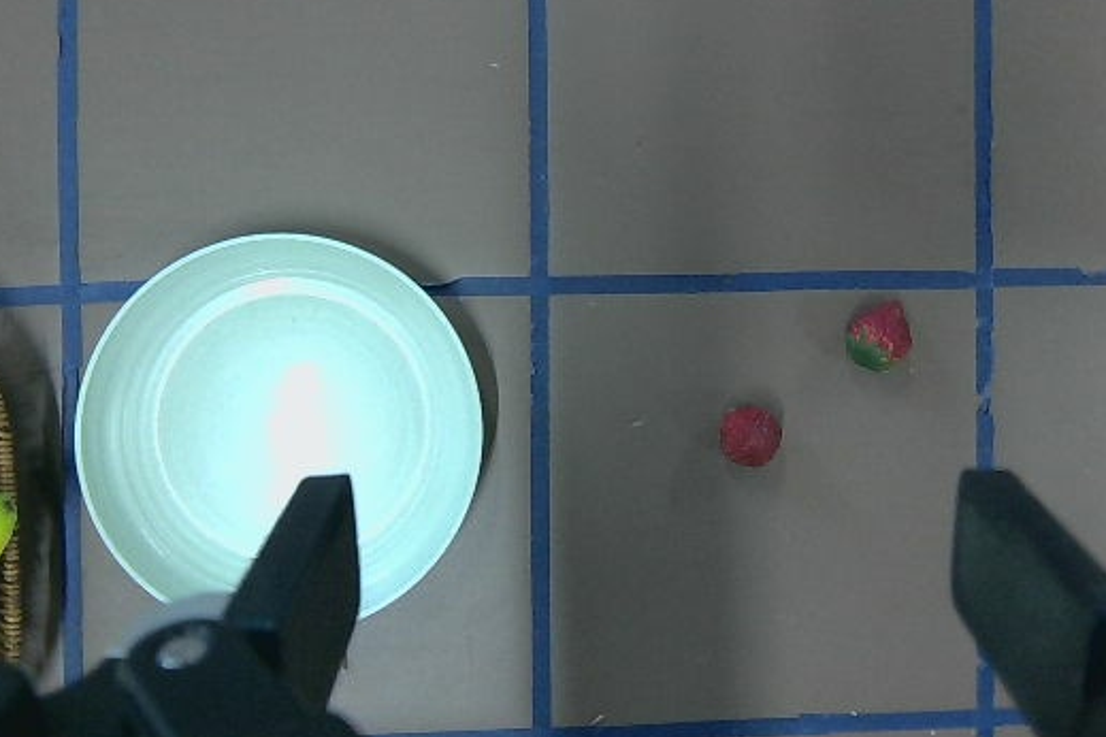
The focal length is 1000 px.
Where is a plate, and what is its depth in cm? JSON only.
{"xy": [278, 358], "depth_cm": 50.3}
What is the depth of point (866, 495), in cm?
52.7
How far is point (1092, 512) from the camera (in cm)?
53.5
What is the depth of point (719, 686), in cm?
52.3
